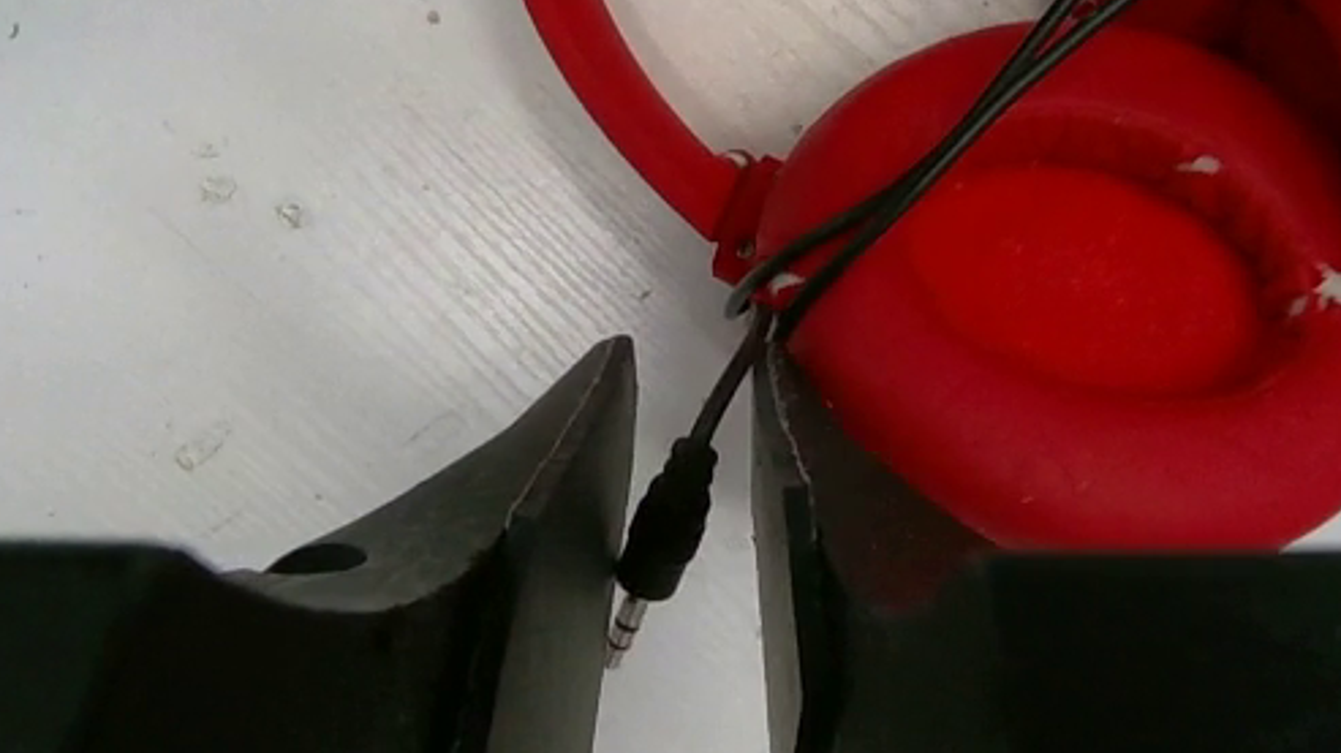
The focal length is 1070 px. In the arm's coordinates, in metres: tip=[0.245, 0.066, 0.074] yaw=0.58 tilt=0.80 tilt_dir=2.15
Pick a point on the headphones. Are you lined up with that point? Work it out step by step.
Headphones: pixel (1282, 226)
Where the gripper would land if lowered vertically: (704, 307)
Error right in the image ≈ 0.078 m
Error up in the image ≈ 0.021 m
Image right, in the arm's axes = (cos(yaw), sin(yaw)) = (cos(0.58), sin(0.58)) = (0.836, 0.548)
Image up, in the arm's axes = (-sin(yaw), cos(yaw)) = (-0.548, 0.836)
Move = error right · image right + error up · image up = 0.078 · (0.836, 0.548) + 0.021 · (-0.548, 0.836) = (0.054, 0.060) m
Goal = tip + move = (0.245, 0.066) + (0.054, 0.060) = (0.299, 0.126) m
Length of the move = √(0.054² + 0.060²) = 0.081 m
Lined up (within 0.02 m)? 0.081 ≥ 0.02, so no
